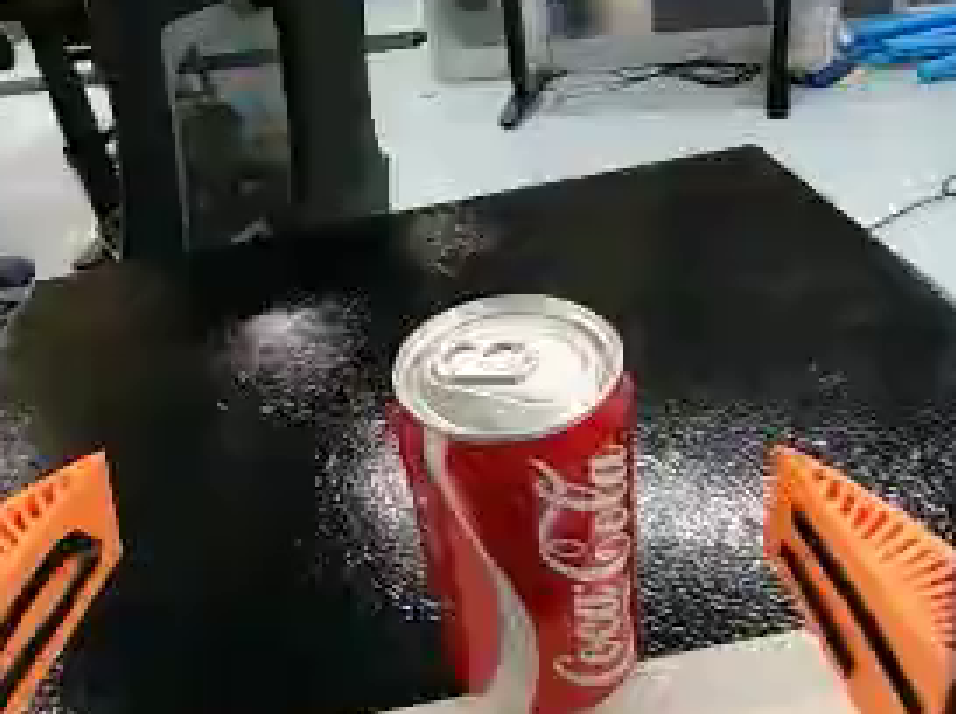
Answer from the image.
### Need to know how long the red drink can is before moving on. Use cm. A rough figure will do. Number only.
11

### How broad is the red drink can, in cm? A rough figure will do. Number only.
5

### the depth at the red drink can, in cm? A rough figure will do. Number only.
18

